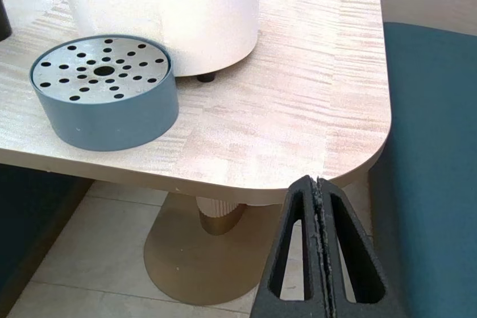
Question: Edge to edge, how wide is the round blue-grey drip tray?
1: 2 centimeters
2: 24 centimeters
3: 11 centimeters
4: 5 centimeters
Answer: 3

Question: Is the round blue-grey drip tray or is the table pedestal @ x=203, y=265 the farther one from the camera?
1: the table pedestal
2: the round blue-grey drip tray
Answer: 1

